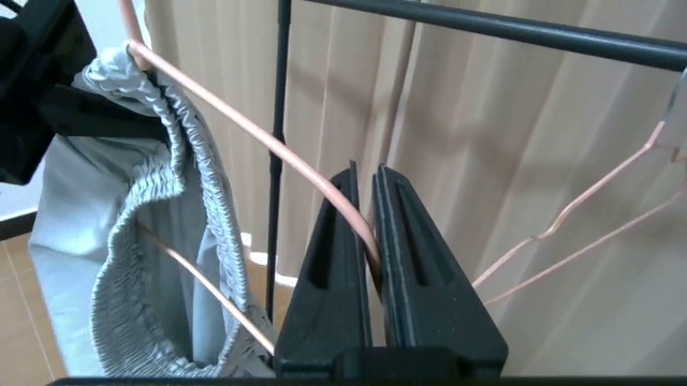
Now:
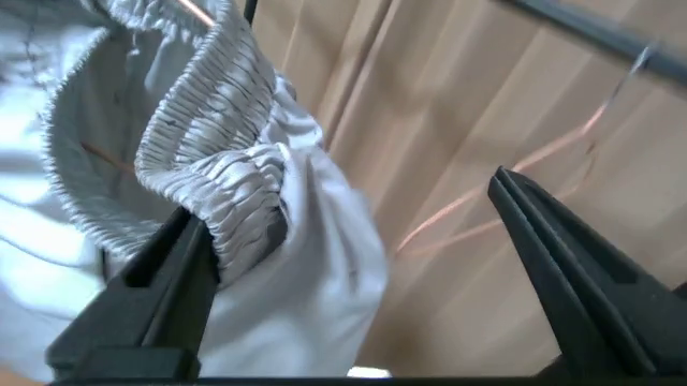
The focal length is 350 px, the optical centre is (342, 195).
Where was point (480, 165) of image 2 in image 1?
[538, 193]
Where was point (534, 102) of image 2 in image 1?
[583, 117]
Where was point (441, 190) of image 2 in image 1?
[503, 224]
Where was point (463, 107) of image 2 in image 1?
[506, 137]
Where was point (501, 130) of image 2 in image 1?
[554, 152]
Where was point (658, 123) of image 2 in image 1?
out of view
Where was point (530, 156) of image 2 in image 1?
[595, 173]
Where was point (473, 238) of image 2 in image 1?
[552, 270]
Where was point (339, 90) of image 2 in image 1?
[378, 143]
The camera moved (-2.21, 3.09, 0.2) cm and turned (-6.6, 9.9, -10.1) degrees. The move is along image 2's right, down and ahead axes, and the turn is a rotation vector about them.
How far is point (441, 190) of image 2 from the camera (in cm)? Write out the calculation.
Match in image 1: (503, 224)
Lens distortion: small
Corrected for the turn = (503, 224) rotated by (6.6, -9.9, 10.1) degrees = (430, 204)
Disparity in y = 204 - 190 = 14 px
Pixels from centre = 204 - 195 = 9 px
Depth = (focal length · move down - pixels from centre · move ahead) / disparity = (350 · 3.09 - 9 · 0.2) / 14 = (1081.5 - 1.8) / 14 = 1079.7 / 14 = 77.1 cm
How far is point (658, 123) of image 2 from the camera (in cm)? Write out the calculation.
Match in image 1: out of view, so can't triangulate
Depth ≈ 52.5 cm
